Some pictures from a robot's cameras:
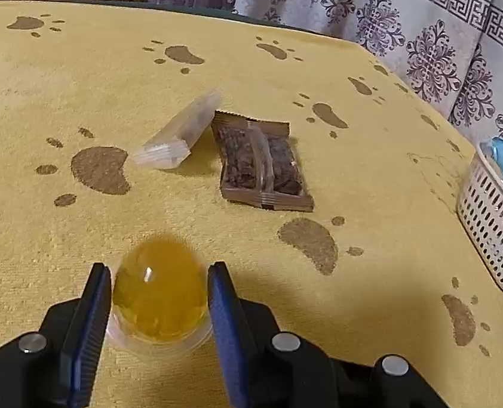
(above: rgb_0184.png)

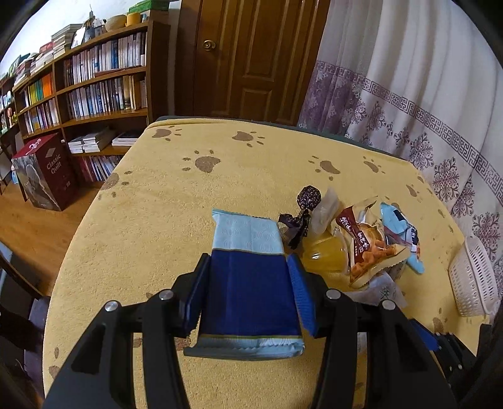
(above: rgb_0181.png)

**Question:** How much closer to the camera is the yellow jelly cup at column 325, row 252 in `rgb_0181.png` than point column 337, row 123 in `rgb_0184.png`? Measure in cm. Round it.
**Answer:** 19 centimetres

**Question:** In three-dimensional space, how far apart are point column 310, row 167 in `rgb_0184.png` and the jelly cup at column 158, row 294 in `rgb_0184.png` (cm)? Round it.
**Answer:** 21 centimetres

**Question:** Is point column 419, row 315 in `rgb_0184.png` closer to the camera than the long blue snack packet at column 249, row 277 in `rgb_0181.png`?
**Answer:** No

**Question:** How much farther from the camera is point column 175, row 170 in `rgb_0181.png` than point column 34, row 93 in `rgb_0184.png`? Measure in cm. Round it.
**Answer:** 4 centimetres

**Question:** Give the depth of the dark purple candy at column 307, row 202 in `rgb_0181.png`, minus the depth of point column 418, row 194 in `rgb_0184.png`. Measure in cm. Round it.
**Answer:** -11 centimetres

